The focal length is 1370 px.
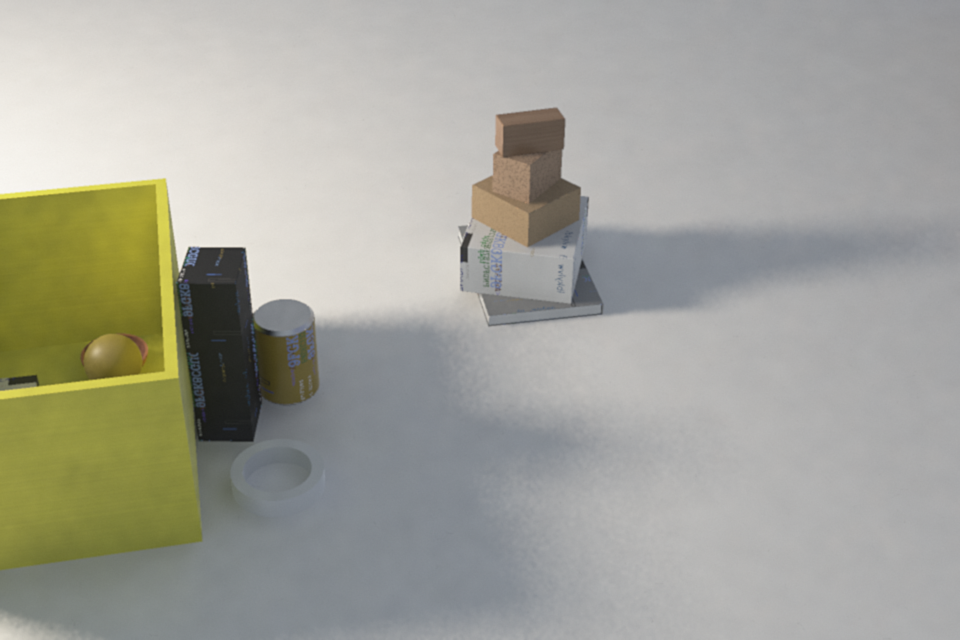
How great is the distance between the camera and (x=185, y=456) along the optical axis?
138.3cm

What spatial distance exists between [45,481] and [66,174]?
849 millimetres

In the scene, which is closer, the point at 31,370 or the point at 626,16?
the point at 31,370

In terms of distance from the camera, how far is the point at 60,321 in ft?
5.62

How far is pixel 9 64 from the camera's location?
2.41 m

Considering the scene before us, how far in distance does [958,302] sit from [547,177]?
579mm

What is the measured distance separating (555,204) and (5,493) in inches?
30.46

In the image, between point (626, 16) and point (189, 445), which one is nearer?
point (189, 445)

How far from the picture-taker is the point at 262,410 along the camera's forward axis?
1.63 m

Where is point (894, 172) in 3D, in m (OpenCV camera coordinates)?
(0.643, -0.229, 2.125)

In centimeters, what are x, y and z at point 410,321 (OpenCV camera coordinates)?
(-9.1, 0.2, 178.6)

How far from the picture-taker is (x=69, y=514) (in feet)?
4.57

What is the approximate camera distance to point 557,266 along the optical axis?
69.37 inches

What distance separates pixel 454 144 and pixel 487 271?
45.7 cm

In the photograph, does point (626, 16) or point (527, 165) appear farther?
point (626, 16)

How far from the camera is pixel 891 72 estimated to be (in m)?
2.42

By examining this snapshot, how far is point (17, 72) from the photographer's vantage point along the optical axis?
238.6 centimetres
